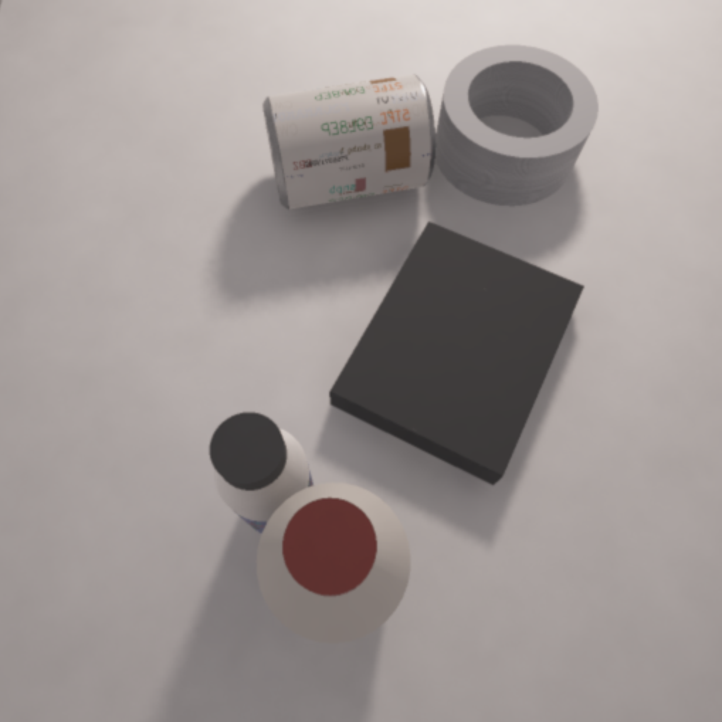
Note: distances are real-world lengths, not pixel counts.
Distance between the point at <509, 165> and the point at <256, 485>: 11.7 inches
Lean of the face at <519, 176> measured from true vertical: 0 degrees
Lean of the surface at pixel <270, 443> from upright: 90 degrees
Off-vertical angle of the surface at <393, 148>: 33 degrees
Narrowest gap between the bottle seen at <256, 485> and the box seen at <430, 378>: 1.9 inches
